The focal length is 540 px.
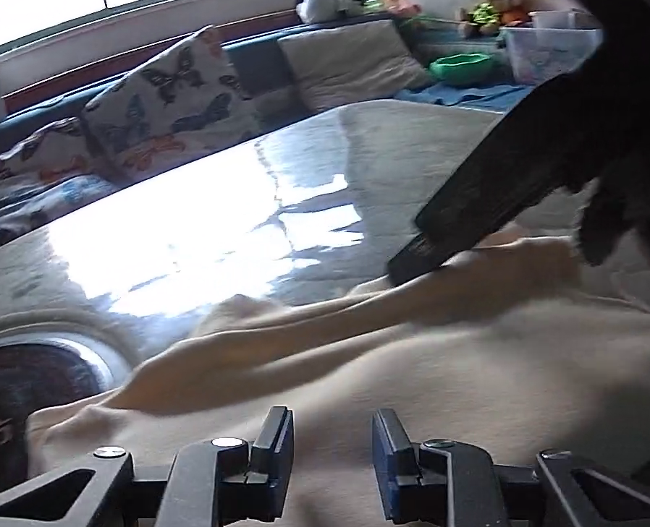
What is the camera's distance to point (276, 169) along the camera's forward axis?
0.525 m

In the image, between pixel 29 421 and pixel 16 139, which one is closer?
pixel 29 421

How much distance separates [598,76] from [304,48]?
86.62 inches

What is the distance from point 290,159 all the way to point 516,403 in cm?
41.9

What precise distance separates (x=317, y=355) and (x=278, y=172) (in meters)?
0.341

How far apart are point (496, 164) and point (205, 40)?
6.588 ft

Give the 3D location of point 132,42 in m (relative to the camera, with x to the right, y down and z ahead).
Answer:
(-0.973, -1.133, 2.456)

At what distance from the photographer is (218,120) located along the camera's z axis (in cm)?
194.3

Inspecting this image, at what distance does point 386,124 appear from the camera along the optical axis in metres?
0.603

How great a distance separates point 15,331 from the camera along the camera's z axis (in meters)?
0.336

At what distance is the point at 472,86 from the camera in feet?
6.727

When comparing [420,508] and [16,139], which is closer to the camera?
[420,508]

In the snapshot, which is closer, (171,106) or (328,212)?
(328,212)

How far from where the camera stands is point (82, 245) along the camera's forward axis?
449 millimetres

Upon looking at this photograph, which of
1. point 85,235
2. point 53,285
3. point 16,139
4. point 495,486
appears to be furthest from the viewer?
point 16,139

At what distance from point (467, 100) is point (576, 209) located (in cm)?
166.9

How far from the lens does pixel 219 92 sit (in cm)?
195.2

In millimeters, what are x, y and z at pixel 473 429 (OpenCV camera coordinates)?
(46, 51, 158)

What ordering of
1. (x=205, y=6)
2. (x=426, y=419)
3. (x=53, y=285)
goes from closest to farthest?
(x=426, y=419), (x=53, y=285), (x=205, y=6)

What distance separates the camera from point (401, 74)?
7.212 feet

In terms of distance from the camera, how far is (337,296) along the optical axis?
29.6cm

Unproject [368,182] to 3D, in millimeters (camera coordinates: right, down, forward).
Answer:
(36, -68, 447)

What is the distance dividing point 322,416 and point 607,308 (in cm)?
13.2
